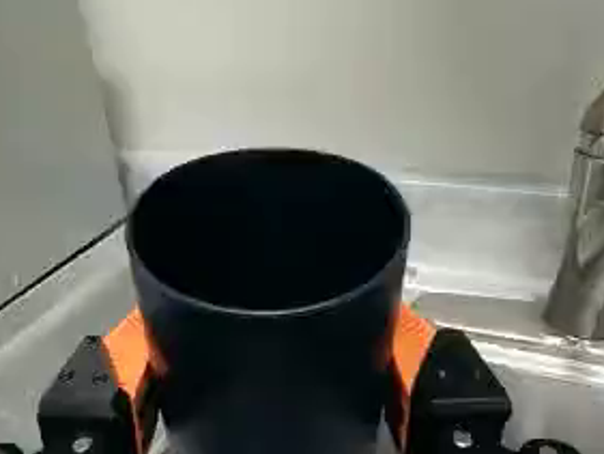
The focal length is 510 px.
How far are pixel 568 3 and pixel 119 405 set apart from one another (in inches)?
18.04

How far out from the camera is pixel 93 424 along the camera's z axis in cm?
12.0

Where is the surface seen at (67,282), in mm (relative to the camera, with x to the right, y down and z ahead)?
(-242, 58, 514)

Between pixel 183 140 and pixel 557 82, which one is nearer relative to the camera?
pixel 557 82

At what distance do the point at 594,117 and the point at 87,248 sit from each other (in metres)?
0.49

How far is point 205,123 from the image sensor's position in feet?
1.94

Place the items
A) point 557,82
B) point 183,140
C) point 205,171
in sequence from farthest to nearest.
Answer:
point 183,140 > point 557,82 > point 205,171

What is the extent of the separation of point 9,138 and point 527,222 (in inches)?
18.85

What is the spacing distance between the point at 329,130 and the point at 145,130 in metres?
0.24

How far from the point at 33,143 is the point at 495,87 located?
43.0cm

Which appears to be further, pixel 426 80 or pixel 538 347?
pixel 426 80

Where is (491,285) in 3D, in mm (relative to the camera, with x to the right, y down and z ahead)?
(177, 55, 499)

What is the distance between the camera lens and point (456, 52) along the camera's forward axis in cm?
47.1

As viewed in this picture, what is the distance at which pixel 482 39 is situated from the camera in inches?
18.10

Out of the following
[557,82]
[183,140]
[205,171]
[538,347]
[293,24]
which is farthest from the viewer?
[183,140]

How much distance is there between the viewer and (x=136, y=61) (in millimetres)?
585

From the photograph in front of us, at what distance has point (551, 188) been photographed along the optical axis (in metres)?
0.48

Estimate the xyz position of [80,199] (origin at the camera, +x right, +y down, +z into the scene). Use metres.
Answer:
(-0.238, -0.030, 0.534)

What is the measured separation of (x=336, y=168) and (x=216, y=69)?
0.44m

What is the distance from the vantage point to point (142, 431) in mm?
143

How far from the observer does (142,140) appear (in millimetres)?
632

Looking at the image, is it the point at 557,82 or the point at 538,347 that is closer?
the point at 538,347

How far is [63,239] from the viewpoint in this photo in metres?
0.52
